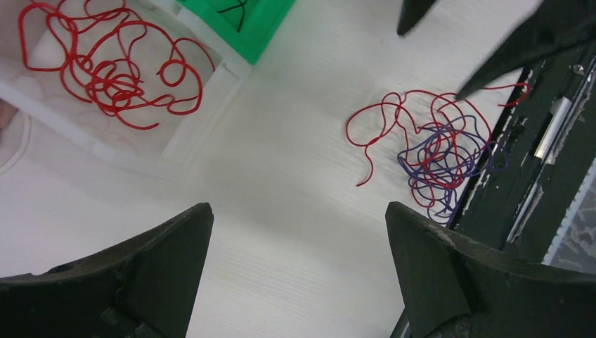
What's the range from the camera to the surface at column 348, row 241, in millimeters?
About 319 millimeters.
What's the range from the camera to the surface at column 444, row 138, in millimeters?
About 315 millimeters.
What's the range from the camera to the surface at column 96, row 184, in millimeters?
About 286 millimeters.
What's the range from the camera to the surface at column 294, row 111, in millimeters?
About 297 millimeters.
